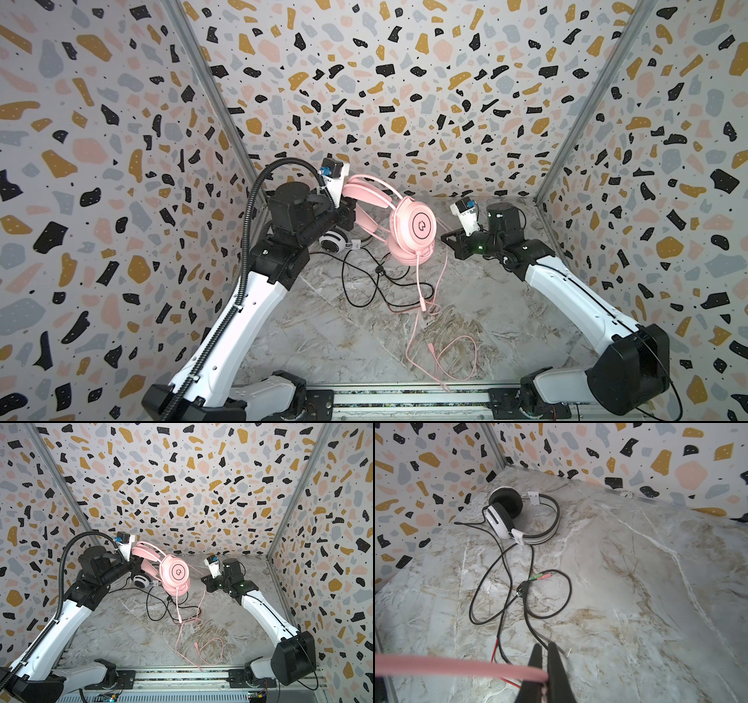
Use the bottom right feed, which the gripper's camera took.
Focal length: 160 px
[request] what depth is the white headphones at pixel (518, 520) at
[reply] 50.2cm.
[request] How far away does pixel (612, 651) sit from the point where this was shot?
[reply] 29.3cm.
[request] What's the camera's distance to pixel (399, 440)?
[reply] 43.7cm.
[request] So how far away from us is pixel (577, 626) in this picture?
[reply] 32.1cm.
[request] Between pixel (384, 470) and pixel (617, 614), which is nearer the lens?
[reply] Pixel (617, 614).
[request] How far from the camera would you say pixel (724, 542) is?
[reply] 35.3cm.
[request] distance from camera to pixel (402, 600)?
[reply] 43.6cm.
